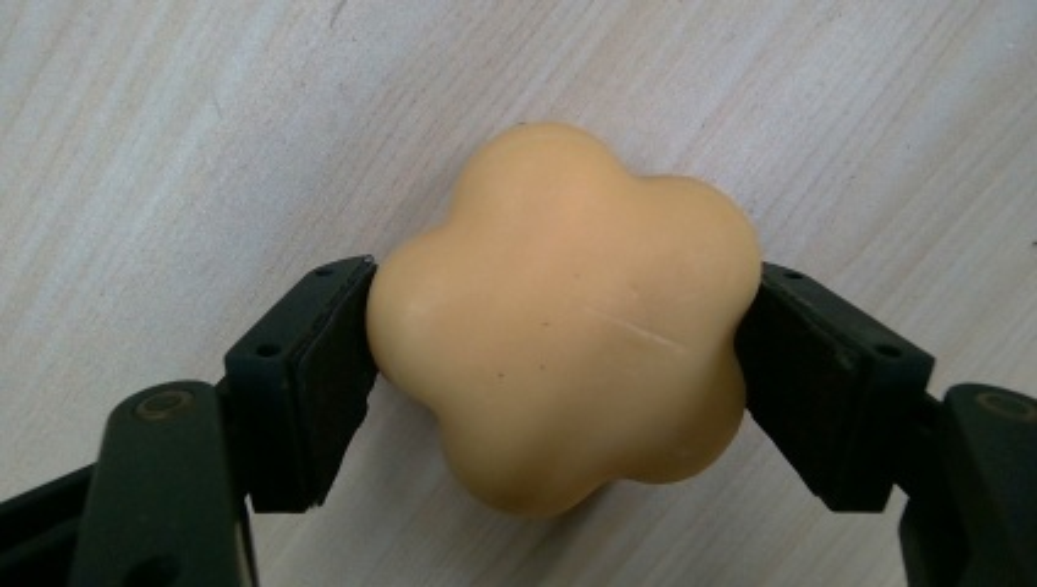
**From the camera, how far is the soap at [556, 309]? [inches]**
3.0

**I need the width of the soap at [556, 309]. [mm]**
57

